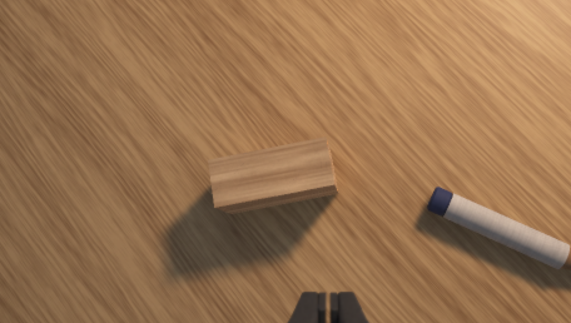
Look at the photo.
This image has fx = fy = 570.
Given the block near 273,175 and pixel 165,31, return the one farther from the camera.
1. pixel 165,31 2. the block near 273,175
1.
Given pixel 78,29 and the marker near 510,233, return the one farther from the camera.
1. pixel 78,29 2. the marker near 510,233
1.
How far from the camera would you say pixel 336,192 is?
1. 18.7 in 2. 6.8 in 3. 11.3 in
3.
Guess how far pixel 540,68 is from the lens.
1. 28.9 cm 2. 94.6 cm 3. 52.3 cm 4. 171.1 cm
1.
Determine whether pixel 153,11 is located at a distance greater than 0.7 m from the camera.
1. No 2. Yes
1.
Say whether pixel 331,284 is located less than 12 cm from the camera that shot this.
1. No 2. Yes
1.
